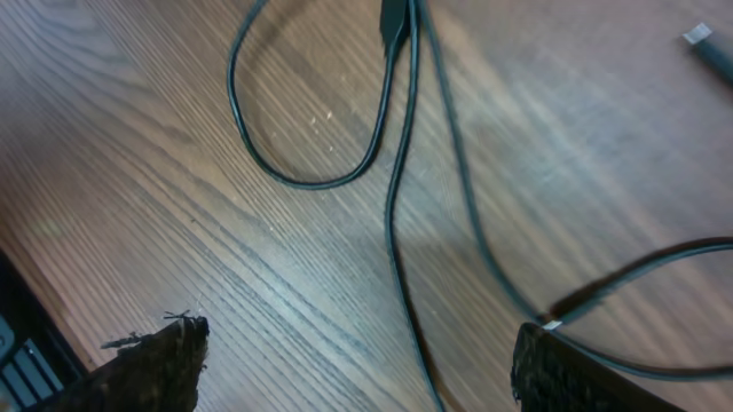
the spot at (258, 46) camera distance (cm):
23.1
the spot at (152, 227) depth value (cm):
26.5
the spot at (88, 48) distance to camera (cm):
27.0
the spot at (561, 286) range from camera (cm):
19.1
depth of the spot at (159, 205) (cm):
26.2
the spot at (23, 65) or the spot at (647, 345) in front:
spot at (647, 345)
